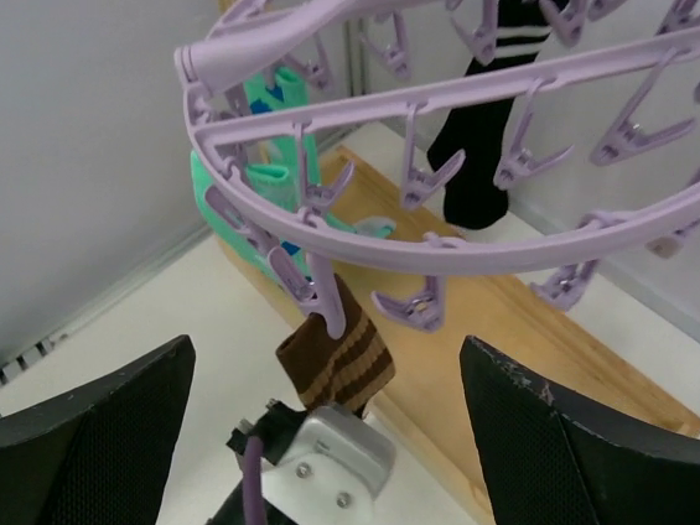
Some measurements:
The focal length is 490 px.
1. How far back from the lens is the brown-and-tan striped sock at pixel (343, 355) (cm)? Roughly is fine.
29 cm.
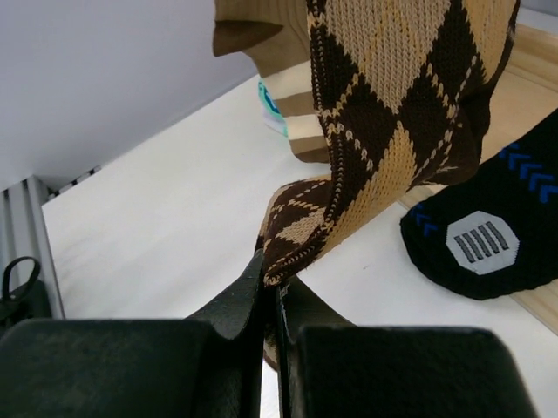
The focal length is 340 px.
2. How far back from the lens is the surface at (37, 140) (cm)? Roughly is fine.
49 cm.
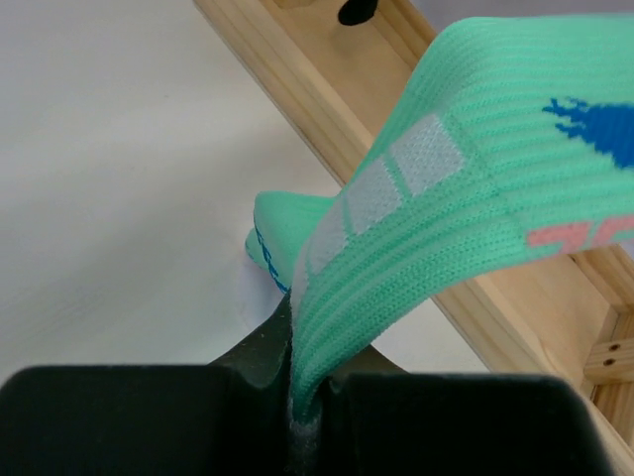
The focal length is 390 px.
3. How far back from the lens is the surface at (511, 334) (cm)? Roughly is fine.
31 cm.
